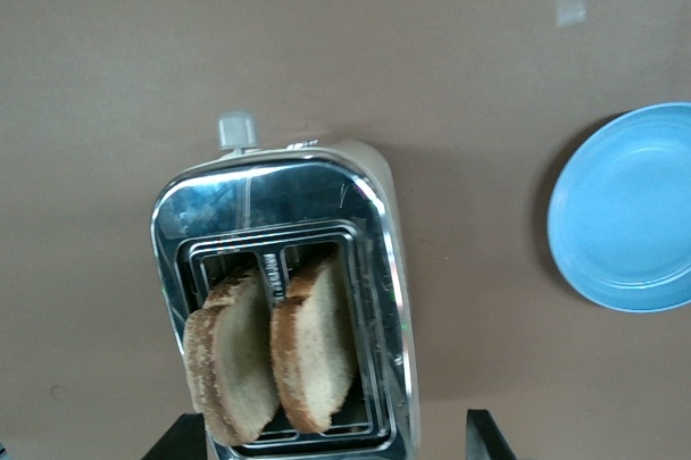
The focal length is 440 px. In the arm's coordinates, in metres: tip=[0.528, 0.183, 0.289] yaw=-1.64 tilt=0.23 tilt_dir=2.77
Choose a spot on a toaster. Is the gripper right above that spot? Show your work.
Toaster: pixel (256, 207)
Where the gripper would land: (363, 296)
Gap right in the image: about -0.063 m
Gap up in the image: about 0.059 m
Image right, in the arm's axes = (cos(yaw), sin(yaw)) = (cos(-1.64), sin(-1.64)) = (-0.069, -0.998)
Image up, in the arm's axes = (-sin(yaw), cos(yaw)) = (0.998, -0.069)
Move = gap right * image right + gap up * image up = -0.063 * (-0.069, -0.998) + 0.059 * (0.998, -0.069) = (0.063, 0.059) m
Target = tip + move = (0.528, 0.183) + (0.063, 0.059) = (0.591, 0.242) m
Length of the move = sqrt(0.063^2 + 0.059^2) = 0.086 m
Lined up (within 0.02 m)? 0.086 >= 0.02, so no
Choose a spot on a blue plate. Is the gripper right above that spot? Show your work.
Blue plate: pixel (638, 212)
Where the gripper would land: (363, 296)
Gap right in the image: about 0.252 m
Gap up in the image: about 0.016 m
Image right, in the arm's axes = (cos(yaw), sin(yaw)) = (cos(-1.64), sin(-1.64)) = (-0.069, -0.998)
Image up, in the arm's axes = (-sin(yaw), cos(yaw)) = (0.998, -0.069)
Move = gap right * image right + gap up * image up = 0.252 * (-0.069, -0.998) + 0.016 * (0.998, -0.069) = (-0.001, -0.253) m
Target = tip + move = (0.528, 0.183) + (-0.001, -0.253) = (0.527, -0.070) m
Length of the move = sqrt((-0.001)^2 + (-0.253)^2) = 0.253 m
Lined up (within 0.02 m)? 0.253 >= 0.02, so no
